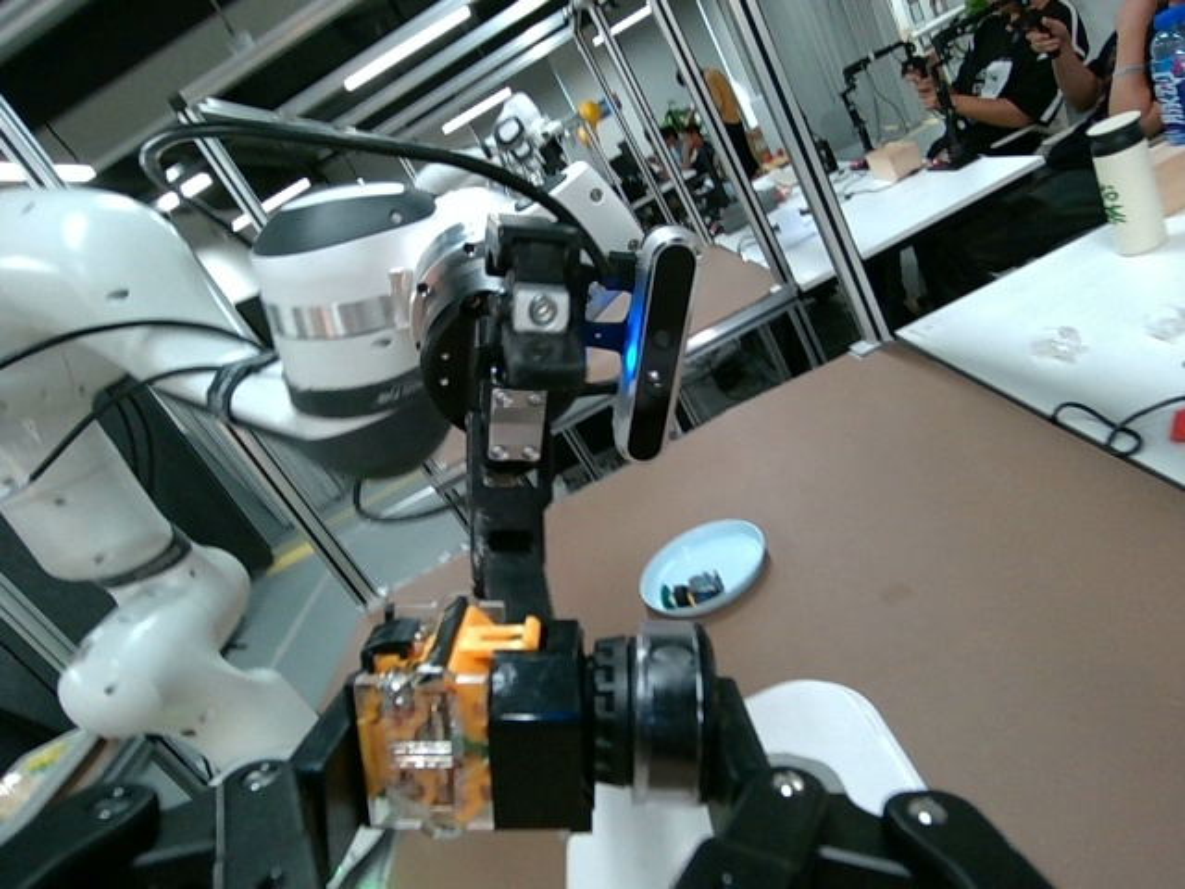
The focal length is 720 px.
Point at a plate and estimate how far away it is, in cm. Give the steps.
Position in the image: (726, 547)
Edges: (643, 600), (763, 539)
Size in pixels = √((763 − 643)² + (600 − 539)²) = 135 px
True size ≈ 18.5 cm
Depth = focal length × true size ÷ size in pixels = 720 × 18.5 ÷ 135 = 98.7 cm
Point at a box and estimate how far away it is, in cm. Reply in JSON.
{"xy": [898, 158], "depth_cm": 262.9}
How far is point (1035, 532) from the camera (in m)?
0.755
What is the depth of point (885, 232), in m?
2.206
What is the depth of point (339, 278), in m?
0.375
